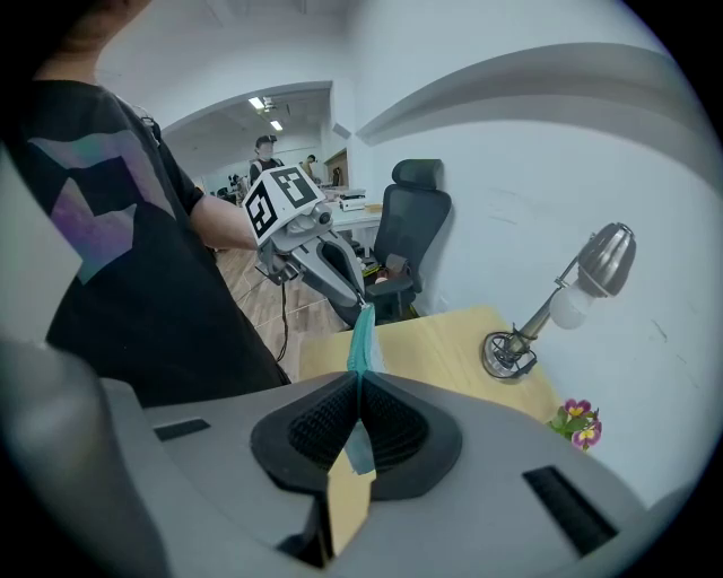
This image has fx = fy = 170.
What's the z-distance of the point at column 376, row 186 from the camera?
Approx. 1654 mm.

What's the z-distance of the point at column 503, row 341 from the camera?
Approx. 354 mm.

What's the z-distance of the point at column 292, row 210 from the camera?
Approx. 173 mm.

